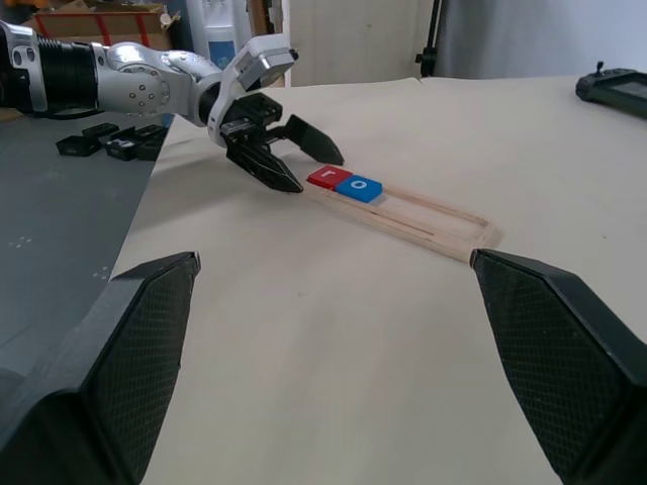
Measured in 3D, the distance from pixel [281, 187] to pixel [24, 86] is 215 mm.
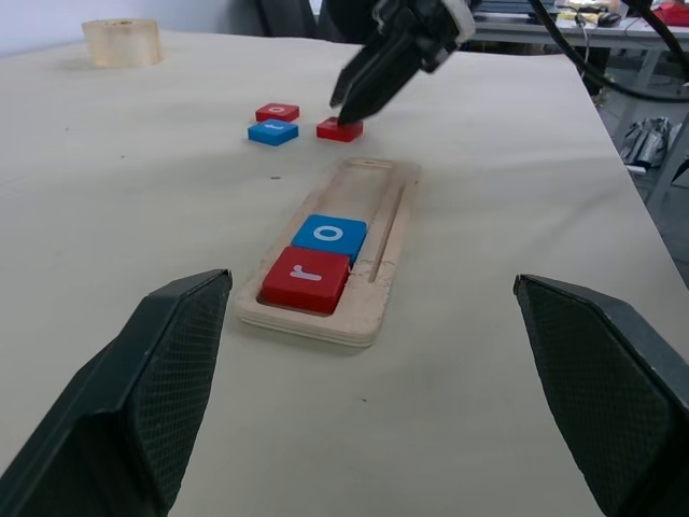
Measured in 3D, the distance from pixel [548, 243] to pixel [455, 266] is 65 mm.
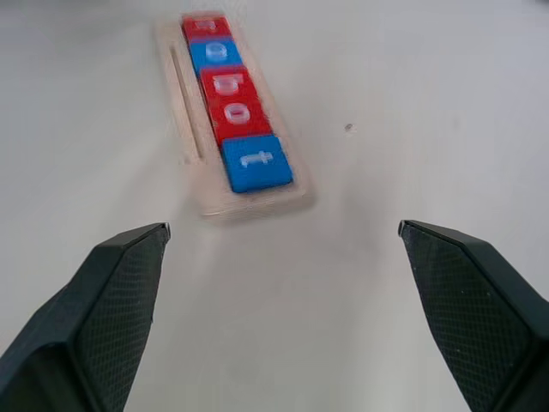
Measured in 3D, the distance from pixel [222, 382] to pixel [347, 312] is 62 mm.
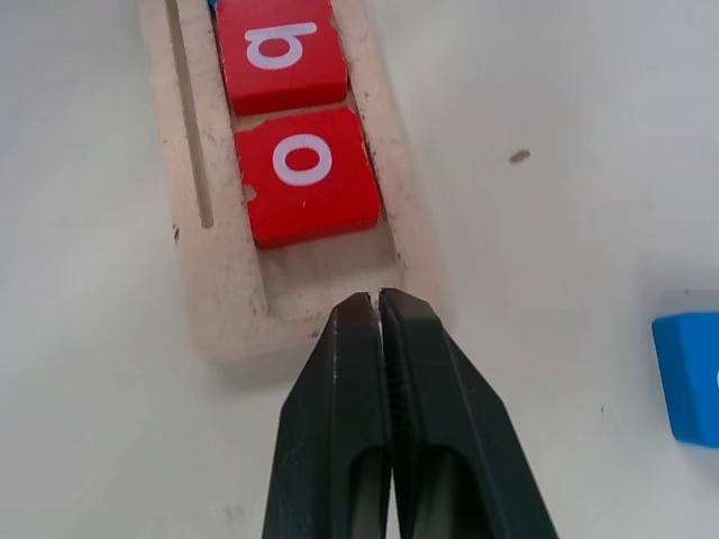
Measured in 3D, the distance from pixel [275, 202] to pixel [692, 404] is 116 mm.
